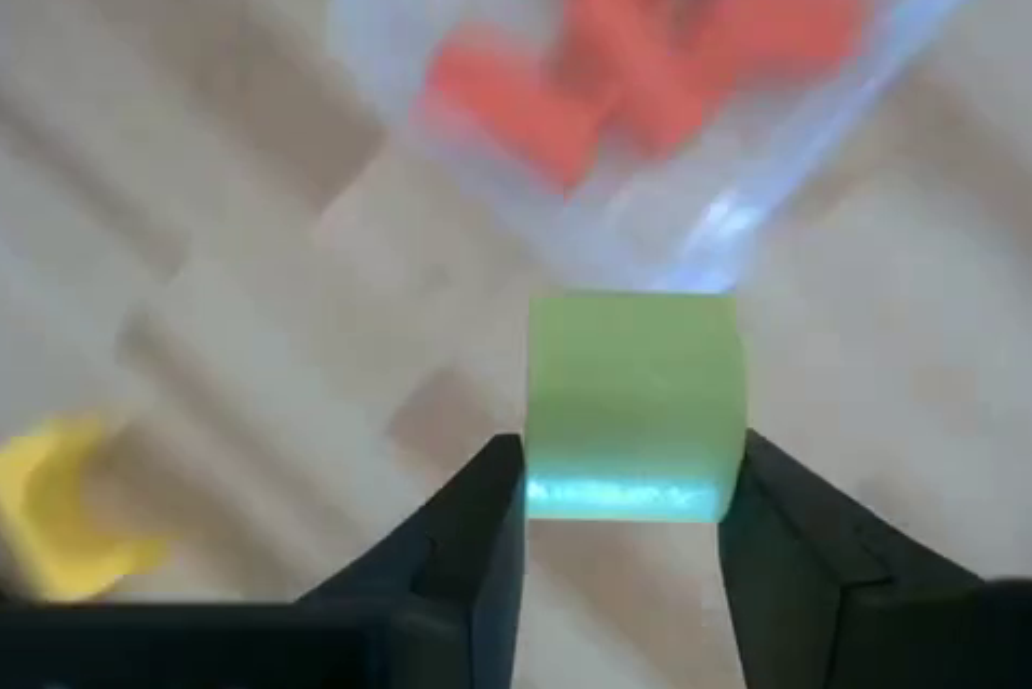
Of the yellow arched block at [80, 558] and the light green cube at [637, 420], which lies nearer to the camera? The closer one is the light green cube.
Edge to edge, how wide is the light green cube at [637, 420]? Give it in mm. That'd be about 28 mm.
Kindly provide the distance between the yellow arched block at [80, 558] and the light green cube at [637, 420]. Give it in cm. That's roughly 23.6 cm.
